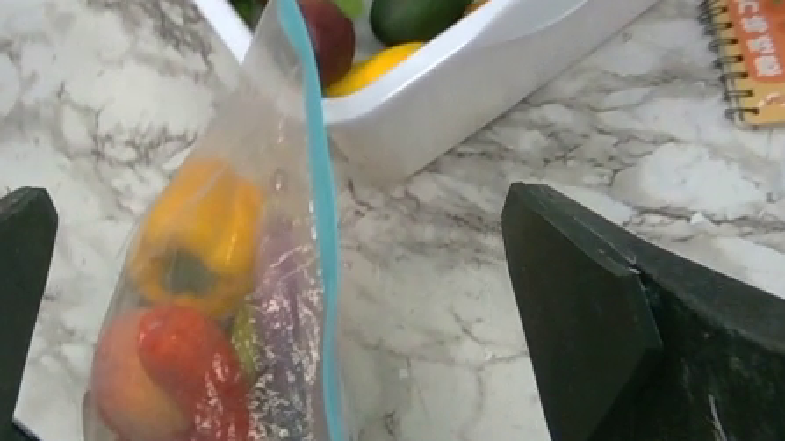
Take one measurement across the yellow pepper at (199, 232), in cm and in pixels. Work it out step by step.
Physical size: about 8.1 cm
Opposite edges: (182, 304), (217, 161)
Apparent size = sqrt((217 - 182)^2 + (304 - 161)^2) = 147 px
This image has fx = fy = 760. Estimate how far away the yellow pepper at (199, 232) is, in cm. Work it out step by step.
Distance = focal length * physical size / apparent size = 760 * 8.1 / 147 = 41.9 cm
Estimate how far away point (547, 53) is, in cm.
46.0
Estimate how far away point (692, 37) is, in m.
0.498
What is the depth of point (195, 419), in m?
0.352
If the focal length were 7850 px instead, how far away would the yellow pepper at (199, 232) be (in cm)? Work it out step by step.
Distance = focal length * physical size / apparent size = 7850 * 8.1 / 147 = 432.6 cm
